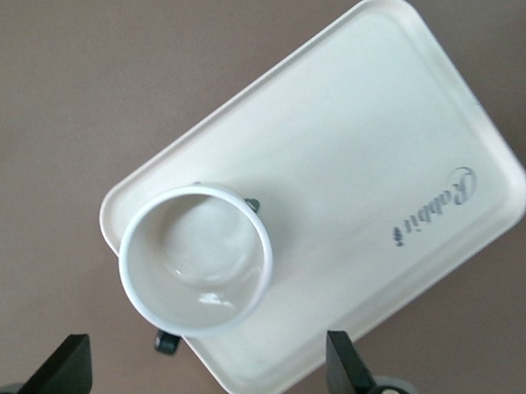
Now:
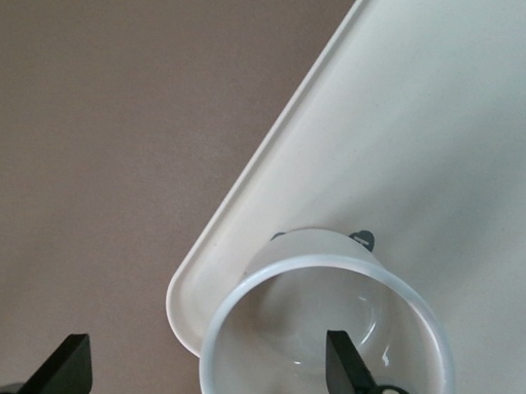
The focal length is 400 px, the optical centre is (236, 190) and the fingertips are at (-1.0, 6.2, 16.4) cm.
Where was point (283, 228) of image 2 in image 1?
[201, 179]
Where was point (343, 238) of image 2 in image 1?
[240, 197]
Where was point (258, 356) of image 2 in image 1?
[157, 262]
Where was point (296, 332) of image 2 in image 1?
[186, 253]
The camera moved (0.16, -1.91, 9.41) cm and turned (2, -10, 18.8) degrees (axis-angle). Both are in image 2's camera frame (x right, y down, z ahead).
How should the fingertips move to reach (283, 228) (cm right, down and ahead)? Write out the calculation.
In image 1: (201, 179)
Lens distortion: small
With the camera's turn undone = (201, 179) rotated by (-2, 10, -18.8) degrees = (270, 193)
Shift in y = 193 - 228 = -35 px
Pixels from centre = 193 - 190 = 3 px
Depth = (focal length · move down - pixels from centre · move ahead) / shift = (400 · (-1.91) - 3 · 9.41) / (-35) = (-764 - 28.23) / (-35) = -792.23 / (-35) = 22.6 cm
Right of the camera = (x - centre x) · depth / focal length = (283 - 236) · 22.6 / 400 = 2.7 cm
Down from the camera = (y - centre y) · depth / focal length = (228 - 190) · 22.6 / 400 = 2.1 cm
From the fingertips = (right, down, depth) - fingertips = (2.7, 2.1, 22.6) - (-1.0, 6.2, 16.4) = (3.7, -4.1, 6.2) cm
If I closed now, would that point be between the fingertips? no
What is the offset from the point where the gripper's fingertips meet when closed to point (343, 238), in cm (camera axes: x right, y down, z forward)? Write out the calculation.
In image 1: (240, 197)
Lens distortion: small
With the camera's turn undone = (240, 197) rotated by (-2, 10, -18.8) degrees = (314, 198)
Shift in y = 198 - 238 = -40 px
Pixels from centre = 198 - 190 = 8 px
Depth = (focal length · move down - pixels from centre · move ahead) / shift = (400 · (-1.91) - 8 · 9.41) / (-40) = (-764 - 75.28) / (-40) = -839.28 / (-40) = 21.0 cm
Right of the camera = (x - centre x) · depth / focal length = (343 - 236) · 21.0 / 400 = 5.6 cm
Down from the camera = (y - centre y) · depth / focal length = (238 - 190) · 21.0 / 400 = 2.5 cm
From the fingertips = (right, down, depth) - fingertips = (5.6, 2.5, 21.0) - (-1.0, 6.2, 16.4) = (6.6, -3.7, 4.6) cm
If I closed now, would that point be between the fingertips? no
